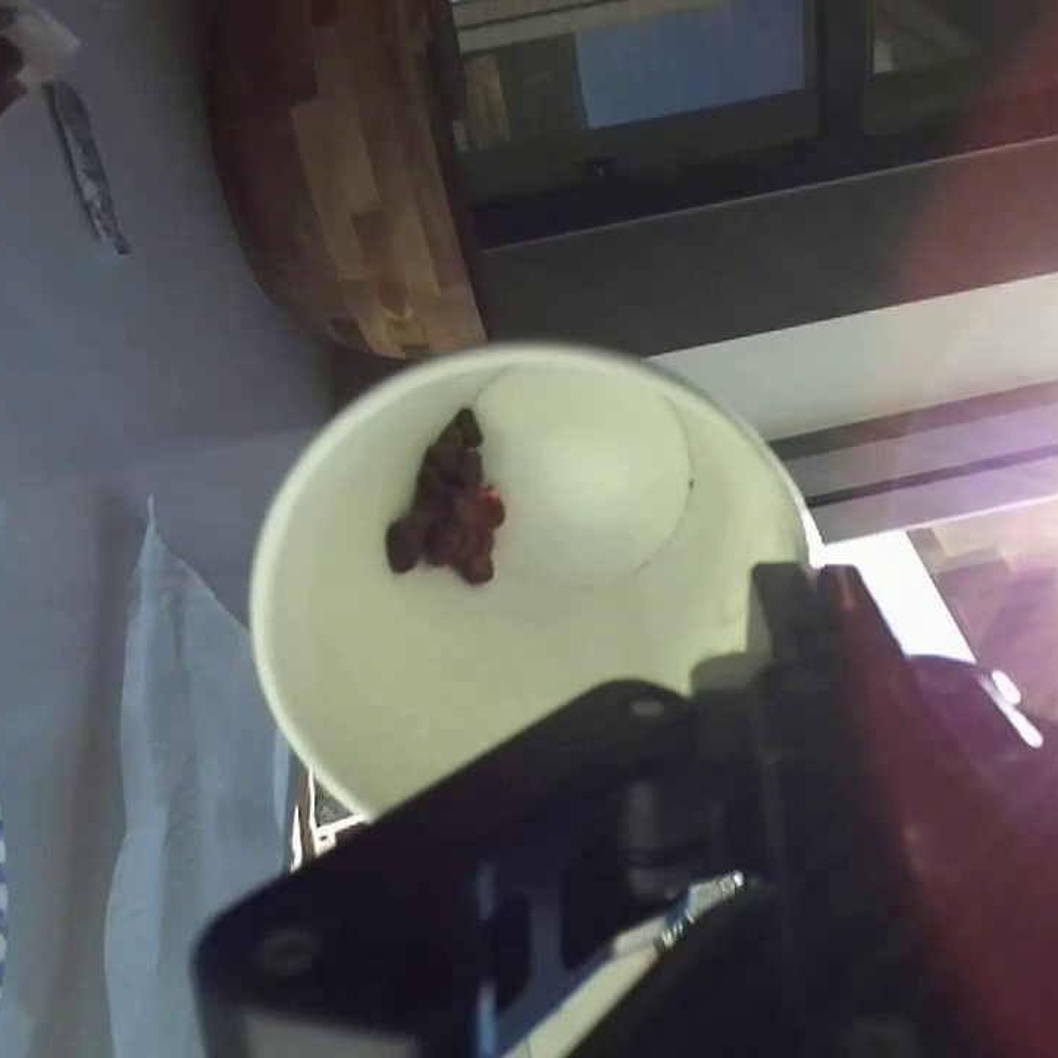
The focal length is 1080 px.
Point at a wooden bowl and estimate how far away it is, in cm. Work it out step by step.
Pixel: (346, 177)
Edge pixels: (223, 188), (454, 165)
Apparent size = sqrt((454 - 223)^2 + (188 - 165)^2) = 232 px
Physical size: about 15.3 cm
Depth = focal length * physical size / apparent size = 1080 * 15.3 / 232 = 71.2 cm
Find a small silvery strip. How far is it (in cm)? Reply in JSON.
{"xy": [85, 168], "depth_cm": 48.1}
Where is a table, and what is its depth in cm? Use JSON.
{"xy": [19, 384], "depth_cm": 38.8}
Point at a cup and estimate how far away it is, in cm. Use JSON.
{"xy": [534, 648], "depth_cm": 23.0}
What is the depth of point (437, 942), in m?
0.087
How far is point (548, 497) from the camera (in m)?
0.232
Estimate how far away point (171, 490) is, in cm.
51.5
